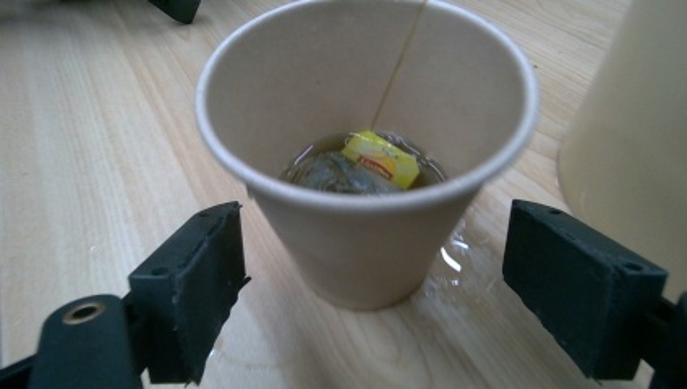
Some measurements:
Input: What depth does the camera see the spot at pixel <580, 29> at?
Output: 23.0 centimeters
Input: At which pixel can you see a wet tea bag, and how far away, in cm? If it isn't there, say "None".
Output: <344, 172>, 11.5 centimeters
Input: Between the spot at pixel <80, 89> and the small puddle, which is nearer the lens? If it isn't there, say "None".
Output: the small puddle
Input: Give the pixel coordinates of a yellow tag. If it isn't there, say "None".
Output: <381, 161>
